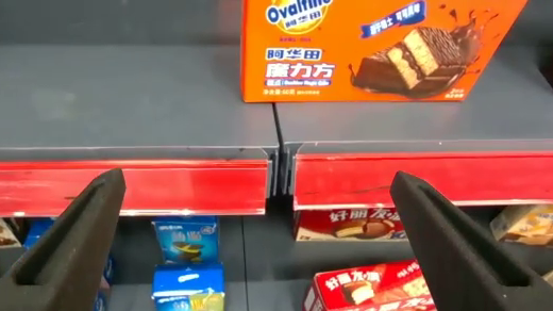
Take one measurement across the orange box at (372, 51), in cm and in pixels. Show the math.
Physical span ≈ 17.6 cm
Opposite edges: (241, 51), (496, 51)
Span in the image = 496 − 241 = 255 px
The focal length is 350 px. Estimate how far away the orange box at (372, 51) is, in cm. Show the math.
Distance = focal length × physical span / span in the image = 350 × 17.6 / 255 = 24.2 cm
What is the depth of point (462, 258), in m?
0.085
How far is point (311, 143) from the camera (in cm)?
23.7
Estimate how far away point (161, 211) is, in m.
0.246
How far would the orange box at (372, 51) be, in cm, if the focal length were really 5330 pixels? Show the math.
Distance = focal length × physical span / span in the image = 5330 × 17.6 / 255 = 367.9 cm
